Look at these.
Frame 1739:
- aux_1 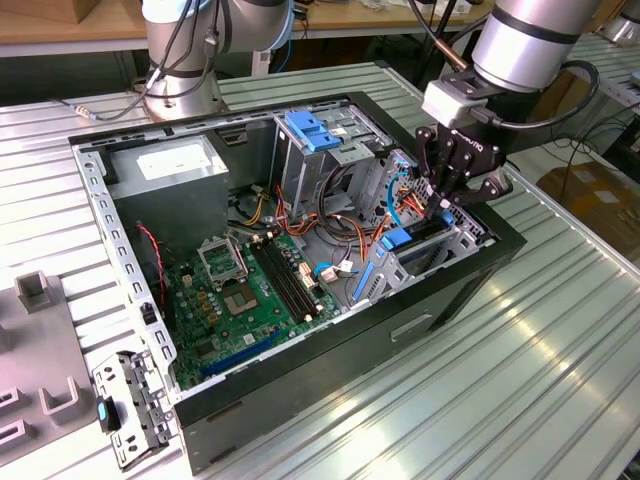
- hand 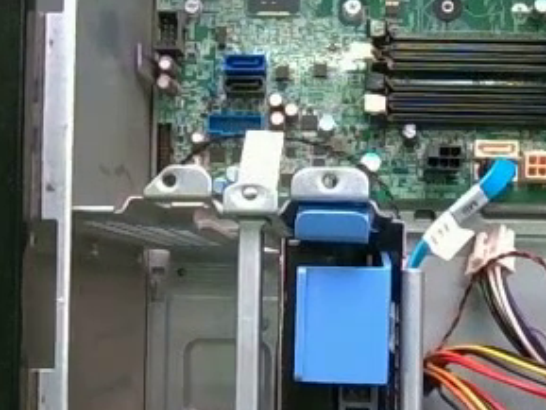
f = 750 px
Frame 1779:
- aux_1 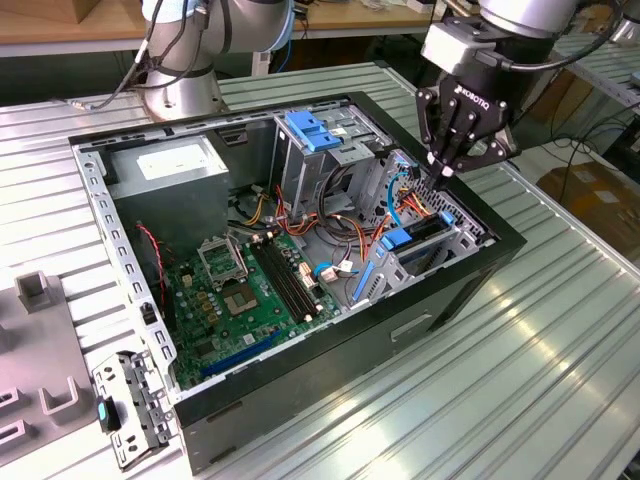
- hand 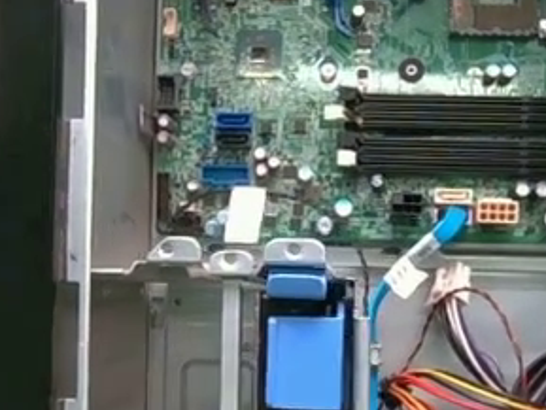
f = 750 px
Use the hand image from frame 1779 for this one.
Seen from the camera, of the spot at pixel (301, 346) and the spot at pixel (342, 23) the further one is the spot at pixel (342, 23).
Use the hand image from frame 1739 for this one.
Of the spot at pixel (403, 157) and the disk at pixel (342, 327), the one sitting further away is the spot at pixel (403, 157).
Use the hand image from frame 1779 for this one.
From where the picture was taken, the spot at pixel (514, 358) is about 35 cm away.
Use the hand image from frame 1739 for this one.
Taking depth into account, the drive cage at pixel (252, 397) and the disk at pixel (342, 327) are 3 cm apart.
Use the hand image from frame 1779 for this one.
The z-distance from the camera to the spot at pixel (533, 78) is 35 cm.
